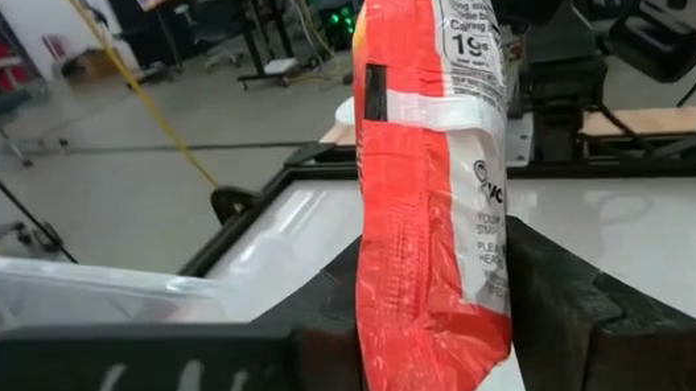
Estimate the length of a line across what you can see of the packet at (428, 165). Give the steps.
Physical span: about 3.1 cm
Opposite edges: (358, 166), (504, 164)
Apparent span = sqrt((504 - 358)^2 + (166 - 164)^2) = 146 px
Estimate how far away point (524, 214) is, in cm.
45.4
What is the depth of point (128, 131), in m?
3.838
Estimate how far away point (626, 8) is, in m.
0.165
